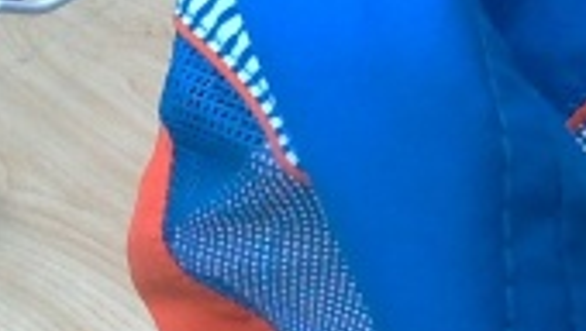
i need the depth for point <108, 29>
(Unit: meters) 0.628 m
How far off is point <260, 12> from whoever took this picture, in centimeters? 8.6 cm
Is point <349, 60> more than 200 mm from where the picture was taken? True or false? false
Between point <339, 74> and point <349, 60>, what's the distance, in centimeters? 0.2 cm
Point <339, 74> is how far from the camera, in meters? 0.078 m
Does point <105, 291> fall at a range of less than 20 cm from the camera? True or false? false
